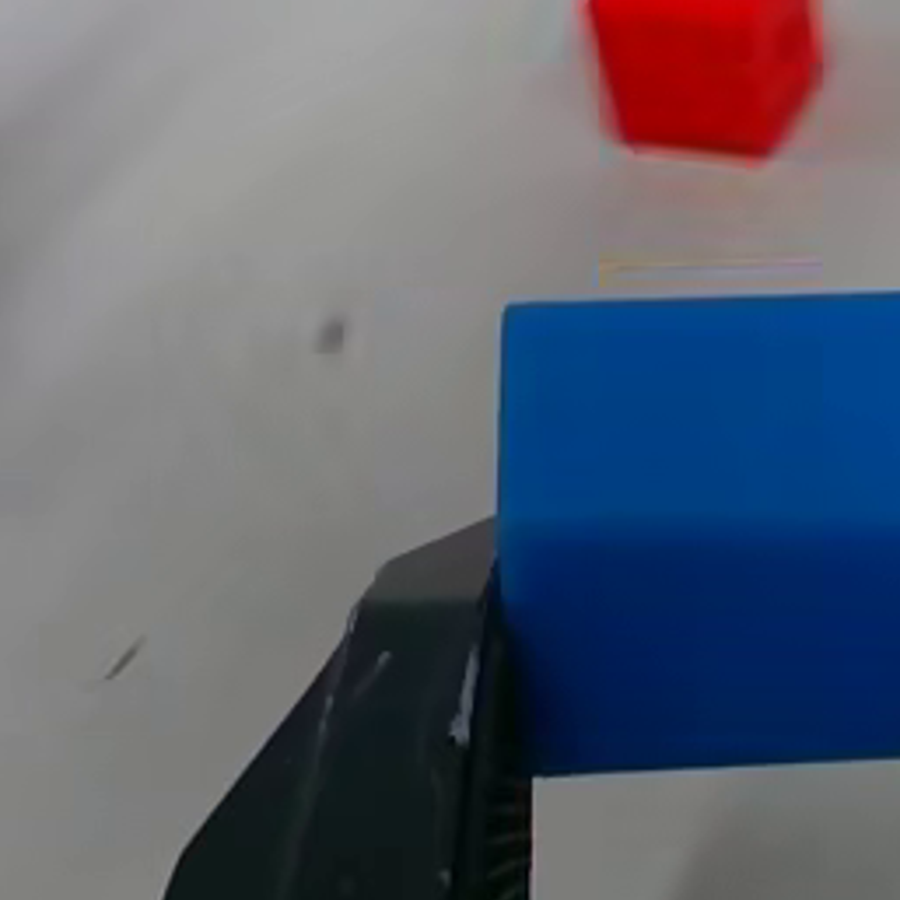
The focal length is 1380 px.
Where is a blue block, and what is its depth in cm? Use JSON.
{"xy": [754, 523], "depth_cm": 7.6}
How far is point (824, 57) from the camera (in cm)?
25.6
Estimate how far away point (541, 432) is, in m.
0.08
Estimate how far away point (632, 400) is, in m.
0.08
